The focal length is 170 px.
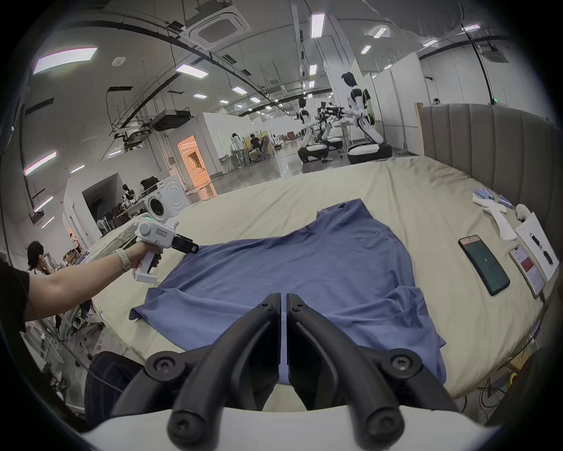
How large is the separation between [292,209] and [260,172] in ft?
14.52

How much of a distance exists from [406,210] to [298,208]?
38.2 cm

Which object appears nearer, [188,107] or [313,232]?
[313,232]

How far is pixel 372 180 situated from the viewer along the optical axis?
67.1 centimetres

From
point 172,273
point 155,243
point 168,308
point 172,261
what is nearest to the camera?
point 168,308

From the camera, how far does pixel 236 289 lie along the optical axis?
13.59 inches

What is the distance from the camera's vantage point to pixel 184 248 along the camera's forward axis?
18.82 inches

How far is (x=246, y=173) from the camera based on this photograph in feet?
17.70

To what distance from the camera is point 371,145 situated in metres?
2.15

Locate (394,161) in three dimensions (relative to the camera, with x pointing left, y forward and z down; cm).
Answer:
(-71.5, 85.0, -40.5)

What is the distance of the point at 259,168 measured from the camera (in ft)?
18.36

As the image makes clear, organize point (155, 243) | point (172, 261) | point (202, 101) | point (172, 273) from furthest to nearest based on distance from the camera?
1. point (202, 101)
2. point (172, 261)
3. point (172, 273)
4. point (155, 243)

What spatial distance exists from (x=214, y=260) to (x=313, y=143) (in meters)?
4.49

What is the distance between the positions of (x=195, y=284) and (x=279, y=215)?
1.222 ft

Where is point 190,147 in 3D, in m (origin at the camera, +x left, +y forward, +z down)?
(4.339, 6.669, -3.753)

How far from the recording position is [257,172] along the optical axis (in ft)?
16.34

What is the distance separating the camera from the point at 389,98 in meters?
2.32

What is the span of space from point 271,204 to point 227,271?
0.41 m

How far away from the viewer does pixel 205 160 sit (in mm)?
6942

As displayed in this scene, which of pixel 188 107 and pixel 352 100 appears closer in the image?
pixel 352 100

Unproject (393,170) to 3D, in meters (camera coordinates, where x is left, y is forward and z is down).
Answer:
(-0.582, 0.710, -0.285)

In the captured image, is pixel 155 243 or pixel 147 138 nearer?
pixel 155 243

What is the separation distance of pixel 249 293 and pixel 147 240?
0.32 m
